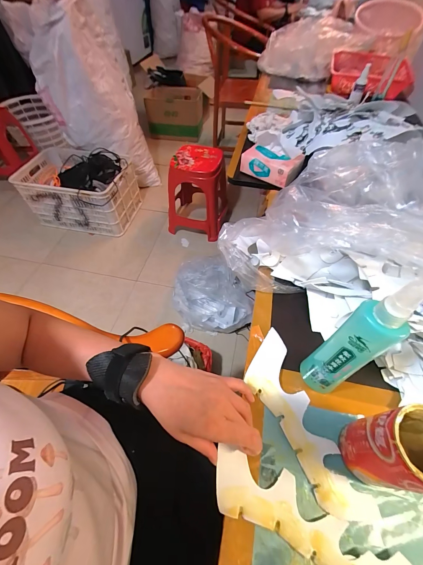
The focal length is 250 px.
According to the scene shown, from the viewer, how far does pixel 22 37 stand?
1.350 m

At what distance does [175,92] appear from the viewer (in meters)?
1.819

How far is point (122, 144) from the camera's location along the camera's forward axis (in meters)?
1.479

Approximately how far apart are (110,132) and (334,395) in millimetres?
1628

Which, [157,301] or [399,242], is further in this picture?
[157,301]

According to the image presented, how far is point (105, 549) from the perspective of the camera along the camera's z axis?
0.278 metres

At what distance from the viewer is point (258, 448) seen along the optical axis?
0.262m

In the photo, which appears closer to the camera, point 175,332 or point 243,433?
point 243,433

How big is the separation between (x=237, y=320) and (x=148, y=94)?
183.9 centimetres

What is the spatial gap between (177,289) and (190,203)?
2.791 feet

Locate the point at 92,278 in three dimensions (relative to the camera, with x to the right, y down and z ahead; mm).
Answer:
(-679, -25, 1405)

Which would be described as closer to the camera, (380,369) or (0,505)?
(0,505)

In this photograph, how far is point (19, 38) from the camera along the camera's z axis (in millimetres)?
1369

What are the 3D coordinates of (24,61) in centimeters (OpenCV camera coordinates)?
(-124.4, -146.2, 162.6)

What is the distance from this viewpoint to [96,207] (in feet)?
4.352

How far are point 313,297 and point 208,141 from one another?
2178 mm

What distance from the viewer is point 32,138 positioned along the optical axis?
5.480 feet

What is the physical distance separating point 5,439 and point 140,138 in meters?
1.830

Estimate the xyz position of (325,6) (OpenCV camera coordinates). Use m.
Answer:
(0.512, -1.241, 1.114)

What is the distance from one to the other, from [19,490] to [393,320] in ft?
1.001

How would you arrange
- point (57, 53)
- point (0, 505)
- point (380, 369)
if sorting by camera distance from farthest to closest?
point (57, 53) > point (380, 369) > point (0, 505)

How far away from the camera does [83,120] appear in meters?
1.278

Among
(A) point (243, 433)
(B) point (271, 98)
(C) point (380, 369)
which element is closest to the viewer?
(A) point (243, 433)
